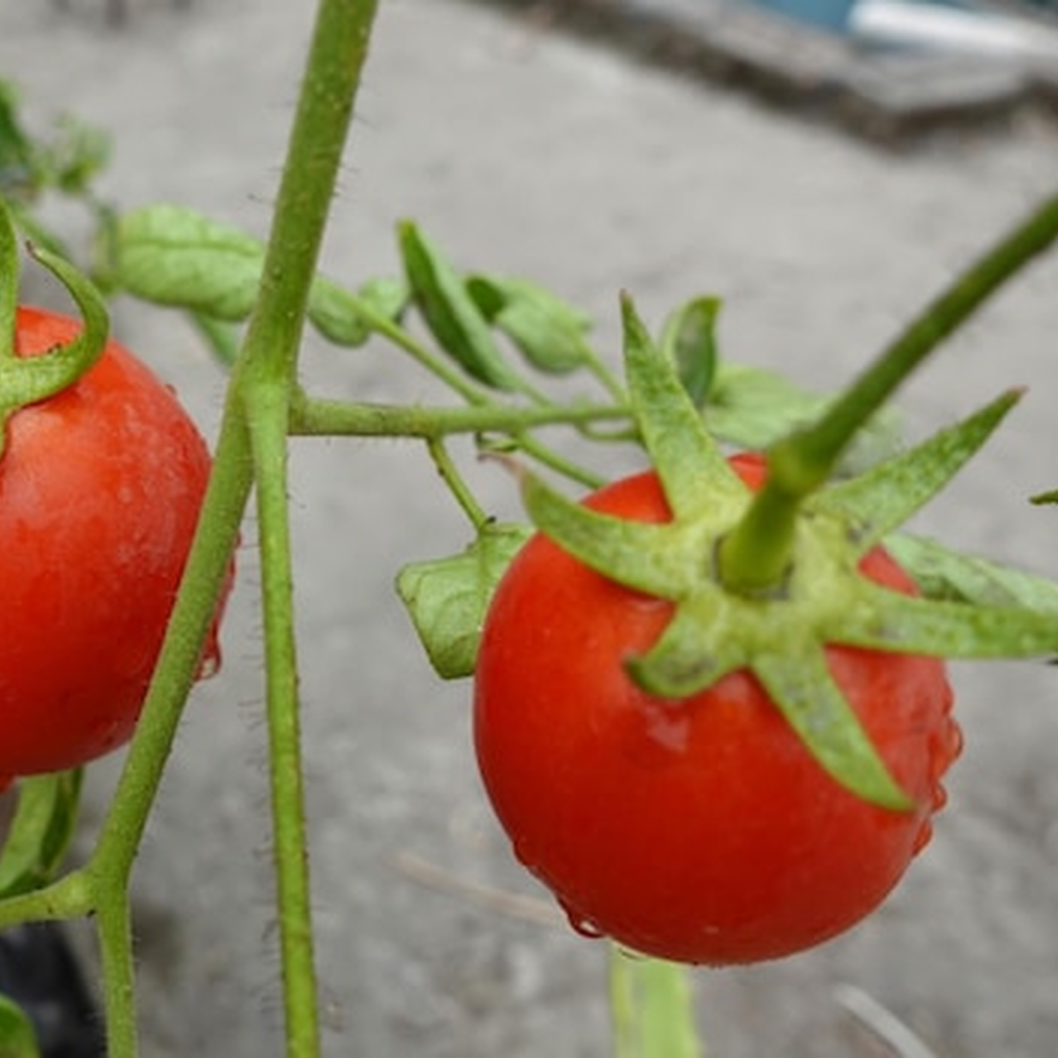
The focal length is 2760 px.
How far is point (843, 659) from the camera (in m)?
0.332
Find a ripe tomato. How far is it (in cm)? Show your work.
Location: (692, 770)
Edges: (482, 656), (897, 879)
Size in pixels = √((897 − 482)² + (879 − 656)²) = 471 px
True size ≈ 5.7 cm
Distance from the camera = focal length × true size ÷ size in pixels = 2760 × 5.7 ÷ 471 = 33.4 cm
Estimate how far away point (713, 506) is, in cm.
34.3
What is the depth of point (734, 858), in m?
0.332
